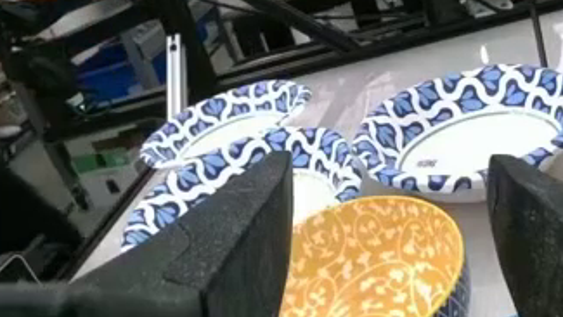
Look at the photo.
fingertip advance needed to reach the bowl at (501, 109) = 36 cm
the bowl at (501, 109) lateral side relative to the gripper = right
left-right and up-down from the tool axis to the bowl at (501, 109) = right: 14 cm / down: 14 cm
